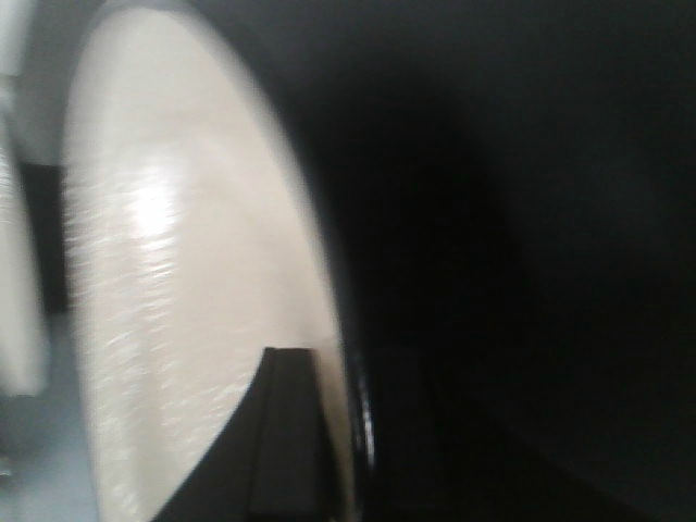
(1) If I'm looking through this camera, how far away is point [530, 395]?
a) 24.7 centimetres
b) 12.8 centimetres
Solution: b)
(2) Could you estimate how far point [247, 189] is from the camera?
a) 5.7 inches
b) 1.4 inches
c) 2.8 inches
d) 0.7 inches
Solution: a)
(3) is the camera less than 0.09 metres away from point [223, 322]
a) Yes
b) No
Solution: b)
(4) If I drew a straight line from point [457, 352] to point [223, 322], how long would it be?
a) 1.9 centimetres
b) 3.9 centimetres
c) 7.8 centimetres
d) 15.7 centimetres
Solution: c)
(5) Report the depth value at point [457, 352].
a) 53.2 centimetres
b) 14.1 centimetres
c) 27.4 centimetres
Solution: b)
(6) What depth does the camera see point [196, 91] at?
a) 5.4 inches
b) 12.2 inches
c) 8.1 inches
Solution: a)
